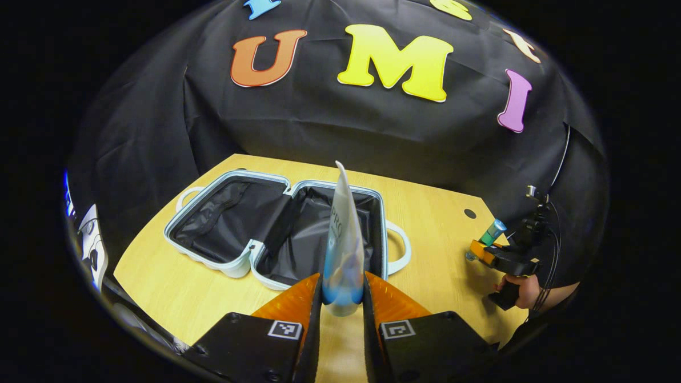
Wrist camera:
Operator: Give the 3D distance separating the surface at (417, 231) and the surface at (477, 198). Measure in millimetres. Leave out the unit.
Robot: 422
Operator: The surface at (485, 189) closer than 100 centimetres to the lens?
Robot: Yes
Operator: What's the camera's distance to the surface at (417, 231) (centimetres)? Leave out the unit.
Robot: 42
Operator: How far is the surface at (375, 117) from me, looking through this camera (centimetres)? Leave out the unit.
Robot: 50
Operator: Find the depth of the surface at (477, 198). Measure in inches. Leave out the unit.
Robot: 24
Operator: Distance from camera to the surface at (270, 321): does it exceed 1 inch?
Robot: Yes
